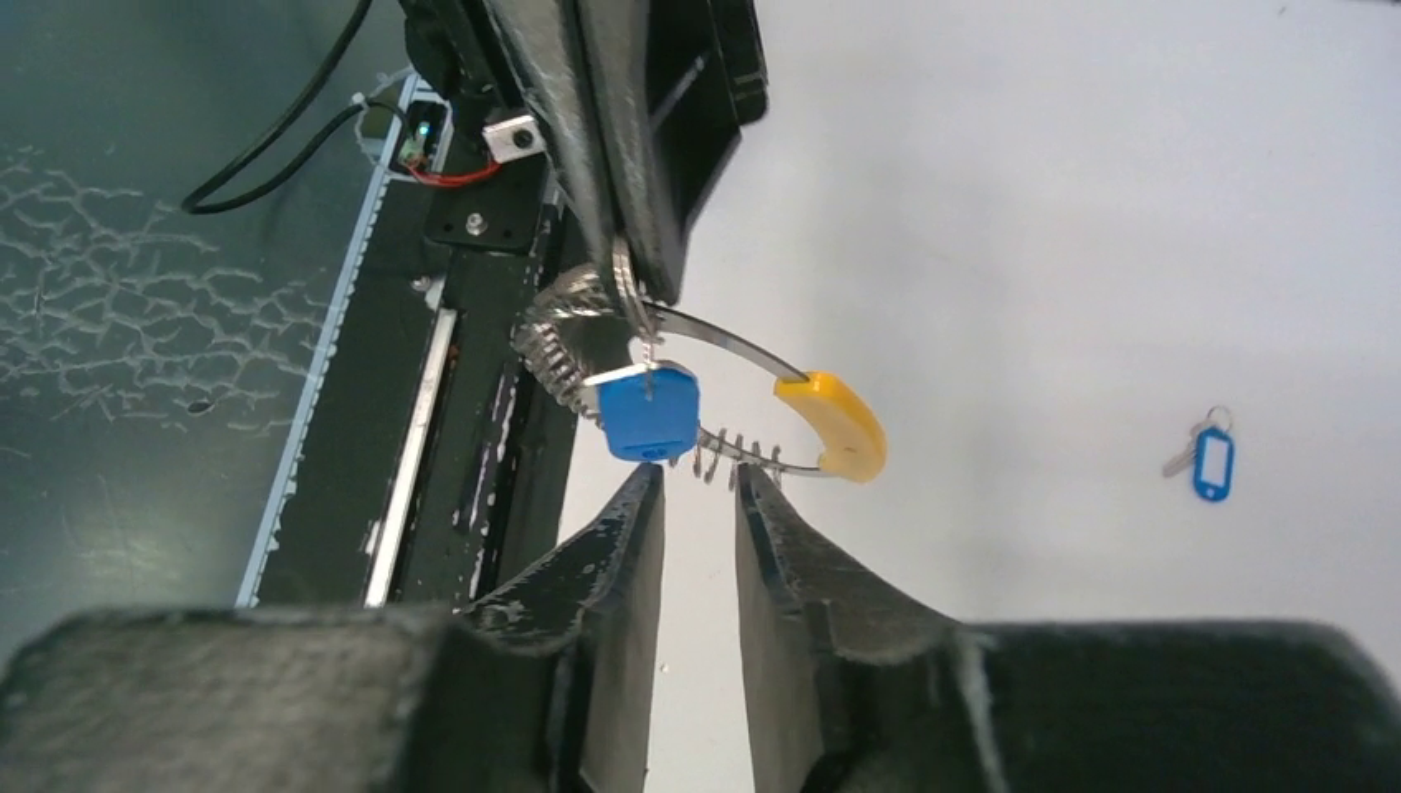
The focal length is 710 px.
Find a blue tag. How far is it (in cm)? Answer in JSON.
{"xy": [650, 415], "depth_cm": 15.7}
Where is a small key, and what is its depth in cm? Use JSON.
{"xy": [1211, 461], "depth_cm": 44.2}
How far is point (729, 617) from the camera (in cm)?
39.9
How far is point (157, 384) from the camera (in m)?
0.428
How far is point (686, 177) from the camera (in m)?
0.168
